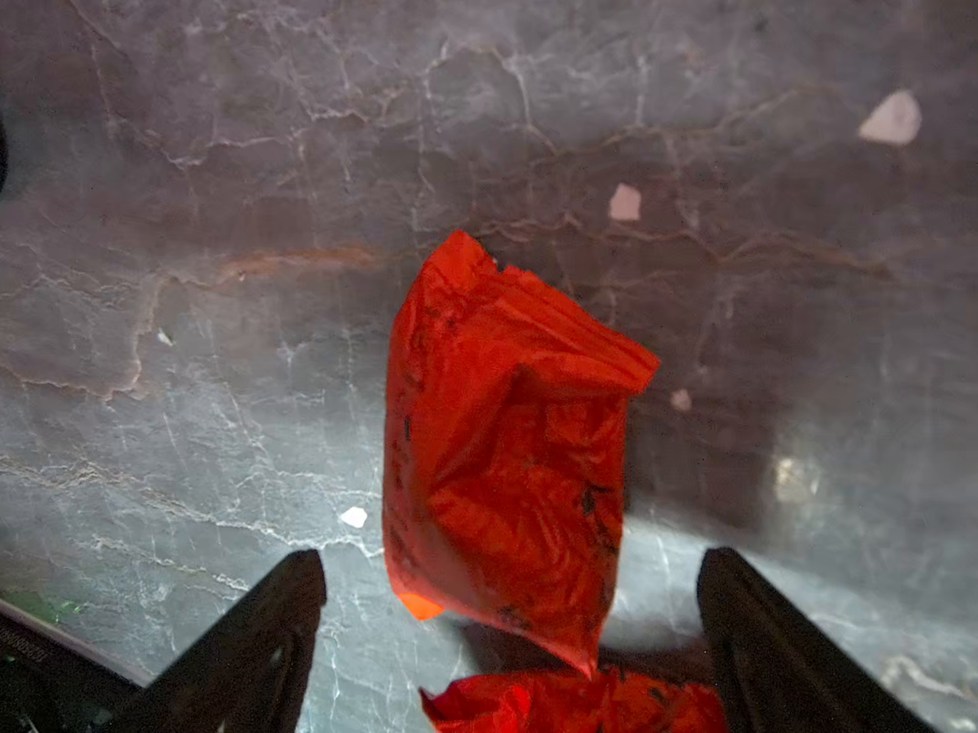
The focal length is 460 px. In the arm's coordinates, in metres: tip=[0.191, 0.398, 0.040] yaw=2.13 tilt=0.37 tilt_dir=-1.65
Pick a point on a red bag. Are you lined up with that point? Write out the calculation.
Red bag: at (502, 449)
Where the gripper would land: (507, 582)
Error right in the picture ~ -0.003 m
Error up in the picture ~ 0.025 m
Picture right, in the arm's axes = (cos(yaw), sin(yaw)) = (cos(2.13), sin(2.13)) = (-0.531, 0.848)
Picture up, in the arm's axes = (-sin(yaw), cos(yaw)) = (-0.848, -0.531)
Move = error right * picture right + error up * picture up = -0.003 * (-0.531, 0.848) + 0.025 * (-0.848, -0.531) = (-0.020, -0.016) m
Target = tip + move = (0.191, 0.398) + (-0.020, -0.016) = (0.171, 0.382) m
Distance to move = sqrt((-0.020)**2 + (-0.016)**2) = 0.026 m
Lined up (within 0.02 m)? 0.026 >= 0.02, so no
